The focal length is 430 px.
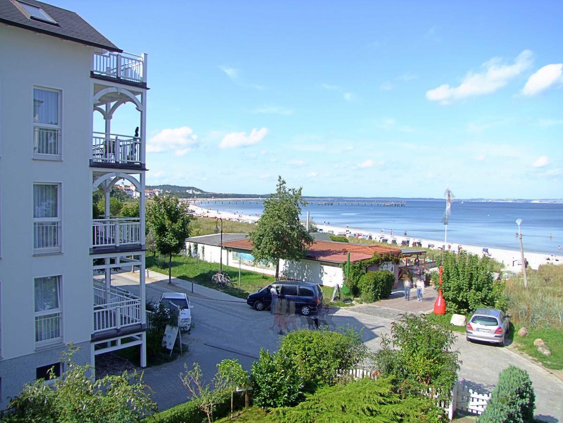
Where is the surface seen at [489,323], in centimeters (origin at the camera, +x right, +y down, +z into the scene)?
(795, 429, 1635)

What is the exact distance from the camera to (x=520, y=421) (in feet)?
29.3

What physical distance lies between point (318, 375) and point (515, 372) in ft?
14.2

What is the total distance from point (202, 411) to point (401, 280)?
21.4 m

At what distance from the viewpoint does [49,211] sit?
35.8 ft

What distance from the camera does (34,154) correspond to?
1051 centimetres

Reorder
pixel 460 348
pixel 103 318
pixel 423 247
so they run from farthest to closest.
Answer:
pixel 423 247
pixel 460 348
pixel 103 318

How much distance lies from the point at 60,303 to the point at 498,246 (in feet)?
212

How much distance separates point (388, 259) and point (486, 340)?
10.5 metres

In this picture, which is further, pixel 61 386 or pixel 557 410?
pixel 557 410

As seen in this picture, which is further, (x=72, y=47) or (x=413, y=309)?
(x=413, y=309)

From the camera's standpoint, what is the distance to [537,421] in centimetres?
1001

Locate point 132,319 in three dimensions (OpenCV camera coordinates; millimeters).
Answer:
(-4480, 3232, 12822)

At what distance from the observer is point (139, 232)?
12862 millimetres

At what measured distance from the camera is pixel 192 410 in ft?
29.9

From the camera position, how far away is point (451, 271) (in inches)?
773

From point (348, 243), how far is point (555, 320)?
17001mm

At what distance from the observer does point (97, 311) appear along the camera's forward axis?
1181 centimetres

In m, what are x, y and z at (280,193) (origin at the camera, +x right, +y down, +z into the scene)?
(-0.04, -1.05, 25.67)

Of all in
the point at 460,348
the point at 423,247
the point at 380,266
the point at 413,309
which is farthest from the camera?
the point at 423,247

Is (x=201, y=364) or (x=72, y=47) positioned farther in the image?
(x=201, y=364)

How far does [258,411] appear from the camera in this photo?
9.90m

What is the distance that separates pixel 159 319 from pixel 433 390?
29.6 ft
